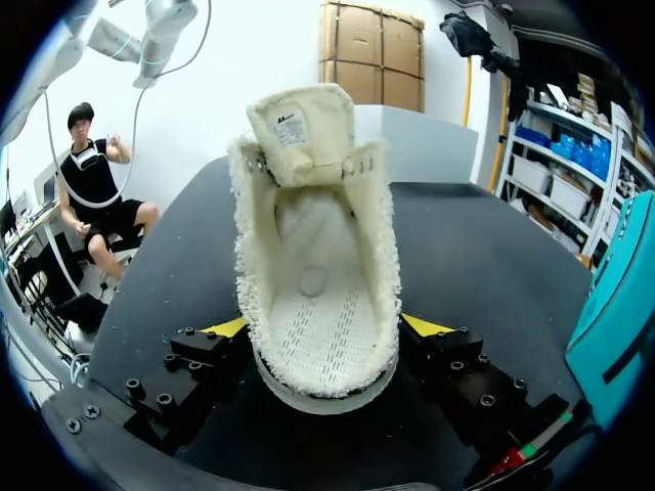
depth from camera for the spot at (467,272)
I need it in cm. Round it. Reply in plain English.
Estimated at 18 cm.
Is the spot at (249,74) located more distant from the camera compared to the spot at (456,90)? True or false?
false
Would you say the spot at (476,310) or the spot at (289,106) is farther from the camera? Reply in plain English.
The spot at (476,310) sits farther back.
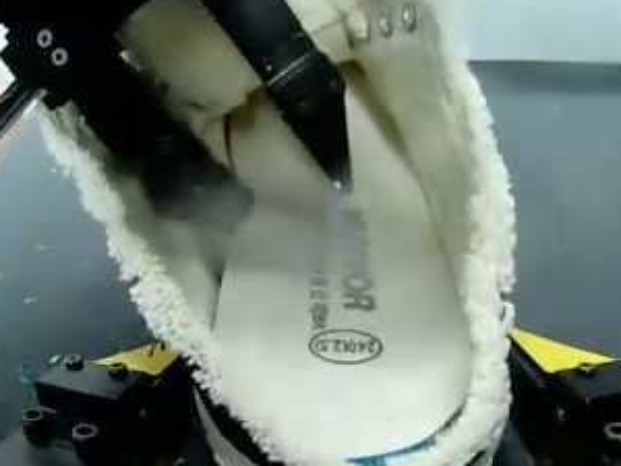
depth from camera for the spot at (311,348)
I need it in cm. Round it. Reply in plain English.
Estimated at 10 cm.
Is the spot at (27,63) located more distant from the camera compared to the spot at (197,216)? True or false?
false
Would you say the spot at (468,375) or the spot at (379,268) is farther from the camera? Reply in plain English.
The spot at (379,268) sits farther back.
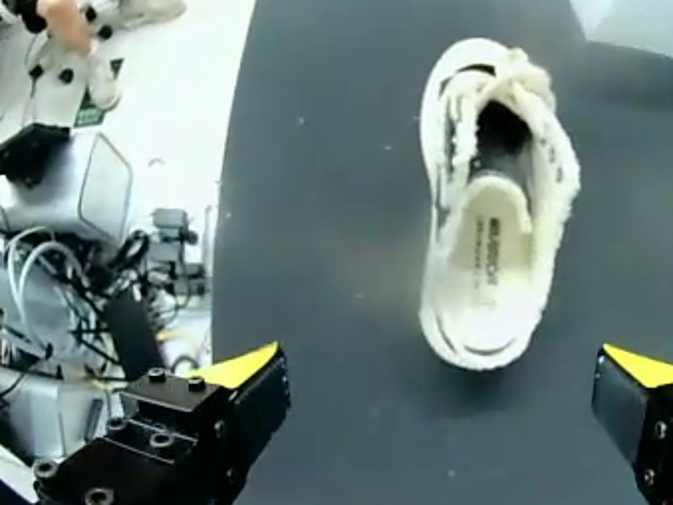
depth from camera for the spot at (608,158)
I need it in cm. Round it. Reply in plain English.
Estimated at 32 cm.
Is the spot at (185,82) located more distant from the camera compared to the spot at (419,104)? True or false?
true
Would you say the spot at (479,64) or the spot at (382,90) is farther from the camera? Reply in plain English.
The spot at (382,90) sits farther back.
